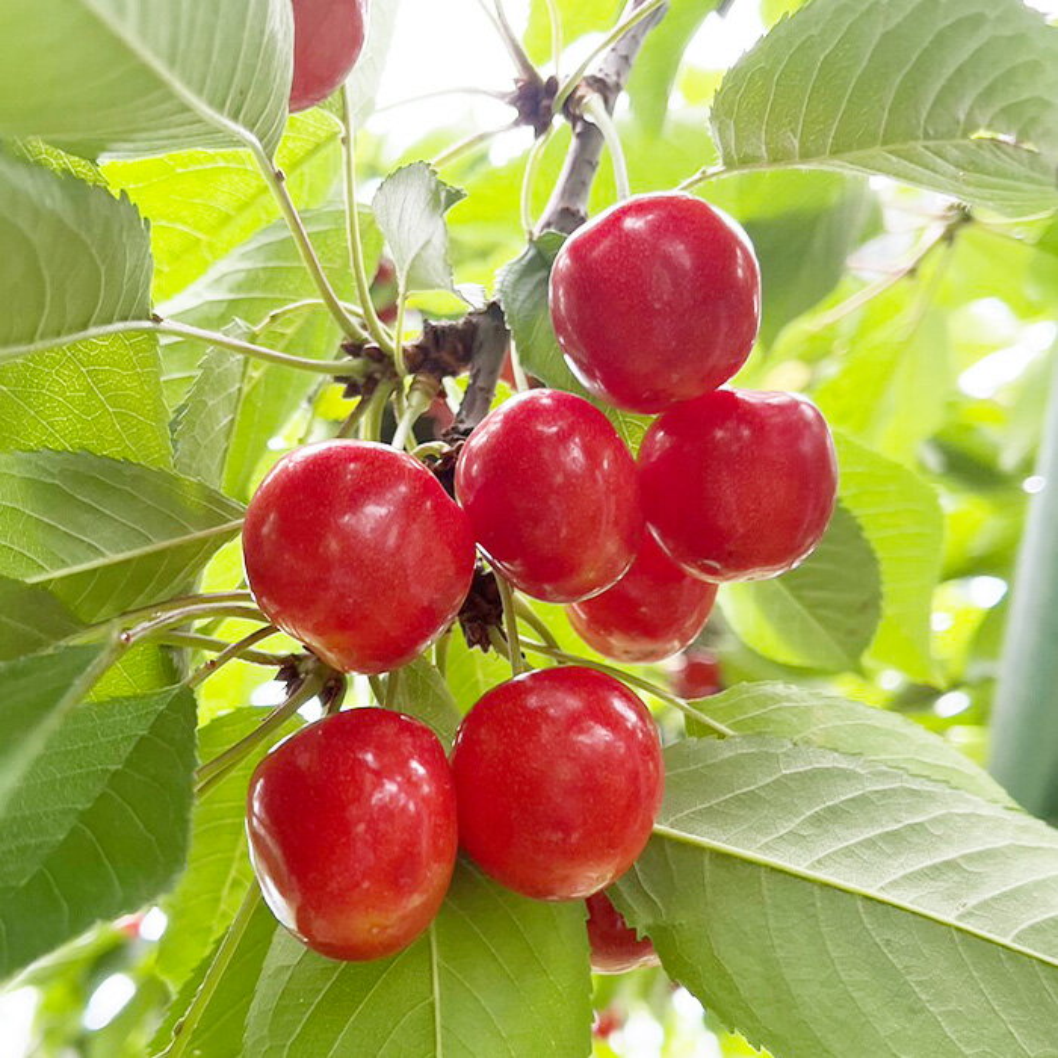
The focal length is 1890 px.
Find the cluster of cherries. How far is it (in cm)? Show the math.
Position in the image: (546, 544)
Edge pixels: (316, 949), (739, 230)
Span in the image = sqrt((739 - 316)^2 + (949 - 230)^2) = 834 px
Real span: about 7.7 cm
Depth = focal length * real span / span in the image = 1890 * 7.7 / 834 = 17.4 cm
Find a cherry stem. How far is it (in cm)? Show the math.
Position in the image: (355, 230)
Edge pixels: (343, 88), (380, 348)
Span in the image = sqrt((380 - 343)^2 + (348 - 88)^2) = 263 px
Real span: about 2.9 cm
Depth = focal length * real span / span in the image = 1890 * 2.9 / 263 = 20.8 cm
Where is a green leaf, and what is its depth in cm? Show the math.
Position in the image: (850, 732)
Edge pixels: (702, 702), (1013, 801)
Span in the image = sqrt((1013 - 702)^2 + (801 - 702)^2) = 326 px
Real span: about 3.7 cm
Depth = focal length * real span / span in the image = 1890 * 3.7 / 326 = 21.5 cm
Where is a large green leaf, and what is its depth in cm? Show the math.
Position in the image: (437, 987)
Edge pixels: (247, 1020), (585, 963)
Span in the image = sqrt((585 - 247)^2 + (1020 - 963)^2) = 343 px
Real span: about 3.2 cm
Depth = focal length * real span / span in the image = 1890 * 3.2 / 343 = 17.6 cm
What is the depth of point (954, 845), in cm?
18.2
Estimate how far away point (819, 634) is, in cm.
26.5
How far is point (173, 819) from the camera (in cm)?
15.3
